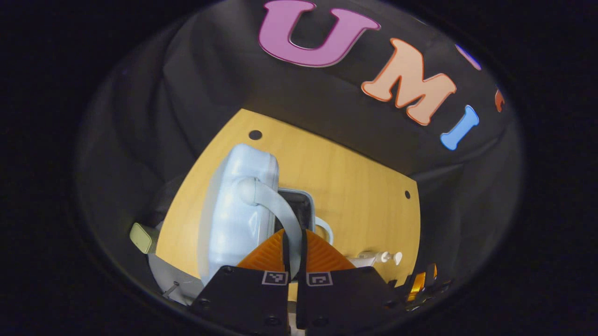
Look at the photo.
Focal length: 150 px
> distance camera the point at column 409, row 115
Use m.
0.40 m
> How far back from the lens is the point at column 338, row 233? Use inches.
18 in
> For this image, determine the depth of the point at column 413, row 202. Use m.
0.65 m
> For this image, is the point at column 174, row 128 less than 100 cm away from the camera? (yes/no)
yes
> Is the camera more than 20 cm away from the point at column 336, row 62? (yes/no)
yes
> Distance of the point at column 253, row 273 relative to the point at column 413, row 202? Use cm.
91 cm
